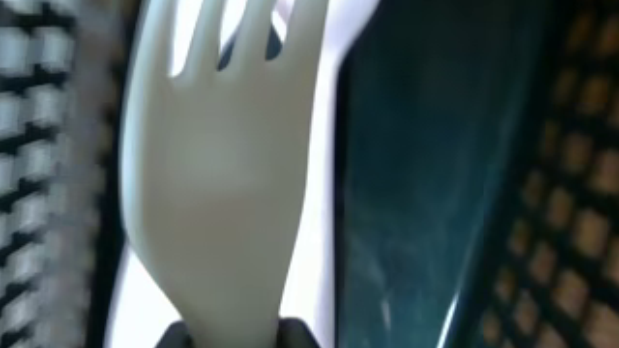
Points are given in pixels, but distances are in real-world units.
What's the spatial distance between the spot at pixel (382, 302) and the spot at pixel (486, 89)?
About 2.6 inches

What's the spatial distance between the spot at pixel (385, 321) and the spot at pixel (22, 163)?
About 4.3 inches

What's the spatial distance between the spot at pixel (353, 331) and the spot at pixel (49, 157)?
About 3.9 inches

